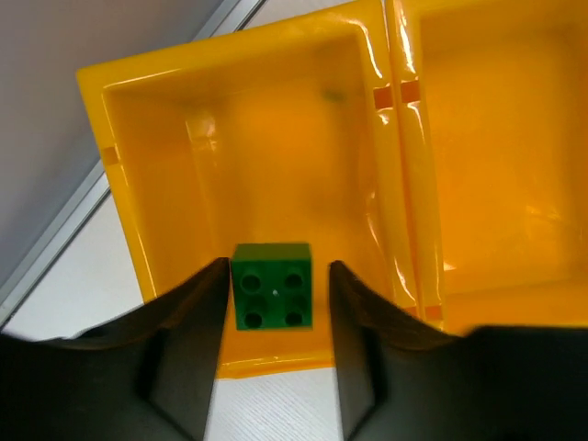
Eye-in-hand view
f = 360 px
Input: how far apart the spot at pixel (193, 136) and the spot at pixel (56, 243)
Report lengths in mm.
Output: ~132 millimetres
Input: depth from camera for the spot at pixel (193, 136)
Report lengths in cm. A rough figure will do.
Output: ~22 centimetres
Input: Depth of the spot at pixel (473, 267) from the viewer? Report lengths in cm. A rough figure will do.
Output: ~22 centimetres
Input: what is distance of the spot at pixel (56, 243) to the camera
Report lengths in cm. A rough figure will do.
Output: ~25 centimetres
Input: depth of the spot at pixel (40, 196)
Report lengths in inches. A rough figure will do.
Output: ~10 inches
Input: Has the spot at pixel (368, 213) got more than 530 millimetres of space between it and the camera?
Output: no
